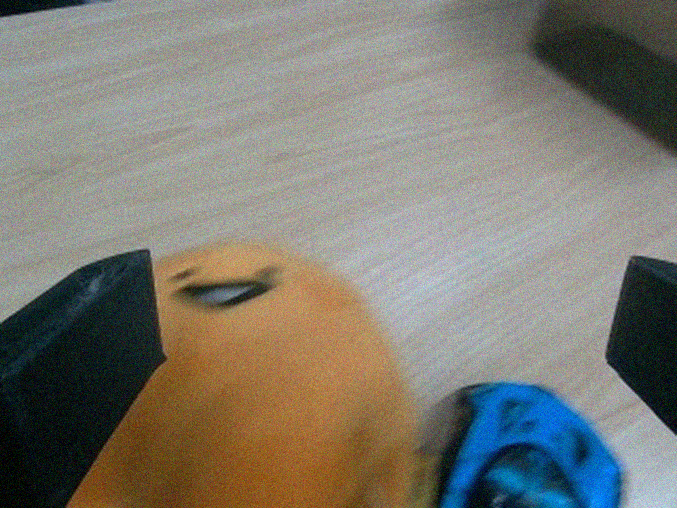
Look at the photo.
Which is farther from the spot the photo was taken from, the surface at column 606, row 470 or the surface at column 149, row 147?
surface at column 149, row 147

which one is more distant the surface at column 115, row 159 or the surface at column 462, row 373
surface at column 115, row 159

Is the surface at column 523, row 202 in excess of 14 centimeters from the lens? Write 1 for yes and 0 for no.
1

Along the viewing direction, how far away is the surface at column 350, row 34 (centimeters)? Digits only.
41

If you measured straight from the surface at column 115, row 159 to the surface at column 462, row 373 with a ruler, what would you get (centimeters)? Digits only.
25

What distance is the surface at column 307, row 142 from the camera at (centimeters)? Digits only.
32

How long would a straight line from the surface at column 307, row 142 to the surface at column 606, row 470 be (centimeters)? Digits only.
25

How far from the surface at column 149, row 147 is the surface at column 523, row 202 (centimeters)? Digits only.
25

